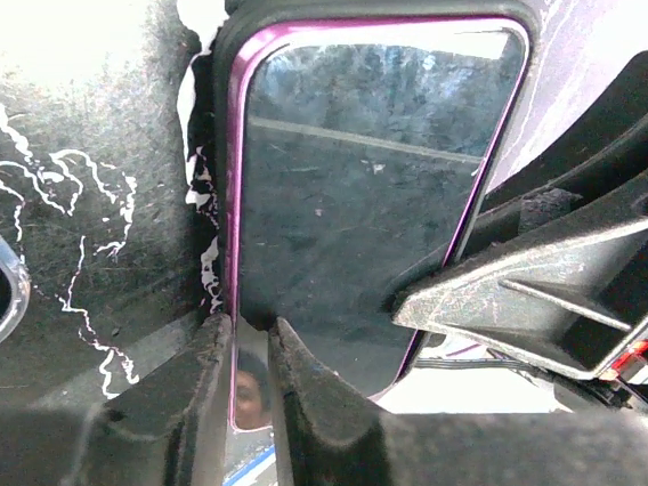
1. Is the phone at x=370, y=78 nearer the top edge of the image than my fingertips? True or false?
True.
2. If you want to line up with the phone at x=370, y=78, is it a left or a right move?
From what I can see, right.
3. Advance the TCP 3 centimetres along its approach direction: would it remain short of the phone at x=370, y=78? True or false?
false
